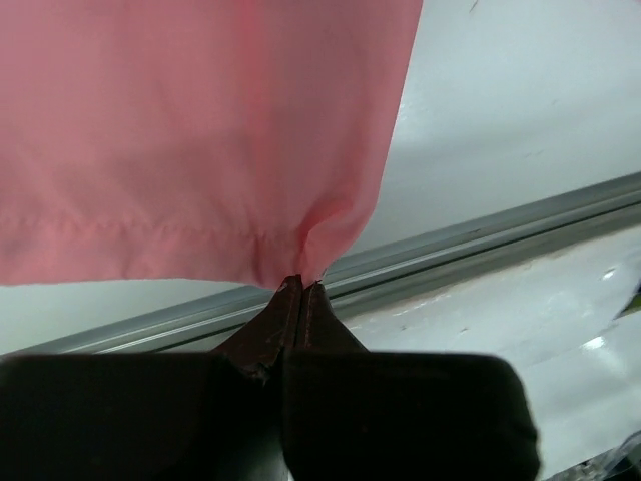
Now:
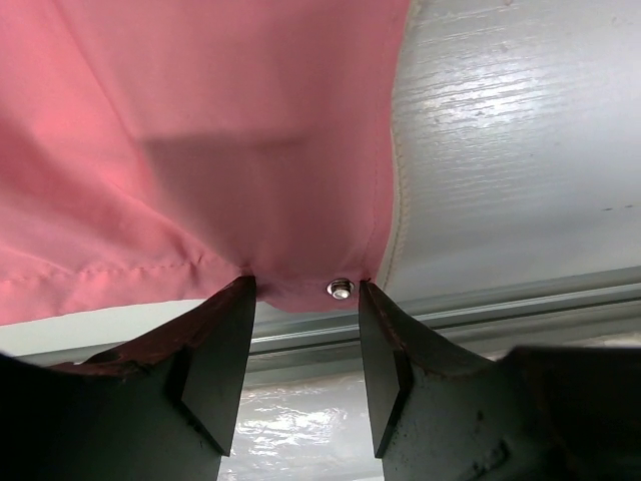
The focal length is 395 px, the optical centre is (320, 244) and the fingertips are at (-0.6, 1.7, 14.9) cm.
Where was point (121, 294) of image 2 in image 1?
[186, 262]
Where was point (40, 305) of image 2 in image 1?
[111, 262]
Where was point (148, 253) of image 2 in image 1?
[223, 215]
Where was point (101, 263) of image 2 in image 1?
[180, 219]
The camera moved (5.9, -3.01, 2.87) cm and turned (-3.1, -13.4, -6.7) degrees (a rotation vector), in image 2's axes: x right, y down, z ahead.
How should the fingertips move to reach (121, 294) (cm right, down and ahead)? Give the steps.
Match in image 1: (186, 262)
Lens distortion: small
Corrected for the turn = (186, 262) rotated by (3.1, 13.4, 6.7) degrees = (283, 230)
Disparity in x = 283 - 121 = 162 px
Pixels from centre = 283 - 320 = -37 px
Depth = (focal length * move right - pixels from centre * move ahead) / disparity = (395 * 5.9 - (-37) * 2.87) / 162 = (2330.5 - (-106.19)) / 162 = 2436.69 / 162 = 15.0 cm
Right of the camera = (x - centre x) * depth / focal length = (121 - 320) * 15.0 / 395 = -7.6 cm
Down from the camera = (y - centre y) * depth / focal length = (294 - 244) * 15.0 / 395 = 1.9 cm
Offset = (right, down, depth) - fingertips = (-7.6, 1.9, 15.0) - (-0.6, 1.7, 14.9) = (-7.0, 0.2, 0.1) cm
Between the fingers? no
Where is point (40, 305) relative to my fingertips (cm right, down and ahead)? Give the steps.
Match in image 1: (111, 262)
Lens distortion: small
Corrected for the turn = (111, 262) rotated by (3.1, 13.4, 6.7) degrees = (218, 223)
Disparity in x = 218 - 40 = 178 px
Pixels from centre = 218 - 320 = -102 px
Depth = (focal length * move right - pixels from centre * move ahead) / disparity = (395 * 5.9 - (-102) * 2.87) / 178 = (2330.5 - (-292.74)) / 178 = 2623.24 / 178 = 14.7 cm
Right of the camera ~ -10.6 cm
Down from the camera ~ 2.3 cm
Offset = (right, down, depth) - fingertips = (-10.6, 2.3, 14.7) - (-0.6, 1.7, 14.9) = (-10.0, 0.6, -0.2) cm
Between the fingers? no
